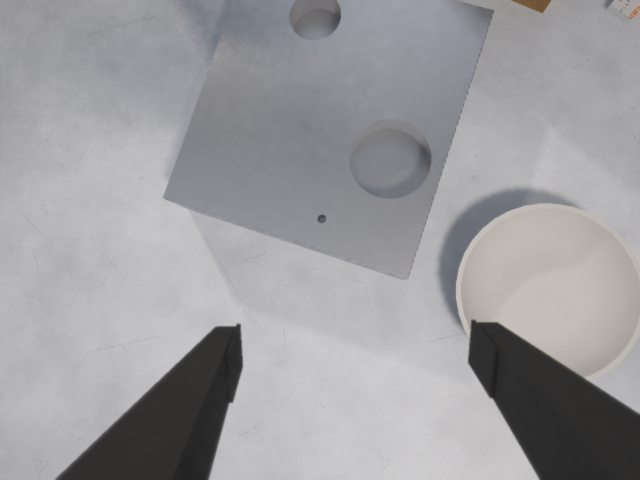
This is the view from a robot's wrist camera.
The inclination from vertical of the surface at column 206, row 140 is 90 deg.
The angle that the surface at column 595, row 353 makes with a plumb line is 37 deg.
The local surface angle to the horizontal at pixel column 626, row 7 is 1 deg.
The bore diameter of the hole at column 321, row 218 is 0.5 cm.
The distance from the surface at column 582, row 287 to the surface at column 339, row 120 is 18.9 cm.
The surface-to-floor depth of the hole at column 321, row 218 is 1.0 cm.
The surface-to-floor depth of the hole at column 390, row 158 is 1.7 cm.
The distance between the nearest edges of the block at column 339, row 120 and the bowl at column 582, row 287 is 2.9 cm.
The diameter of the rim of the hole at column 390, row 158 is 4.9 cm.
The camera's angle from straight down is 8 deg.
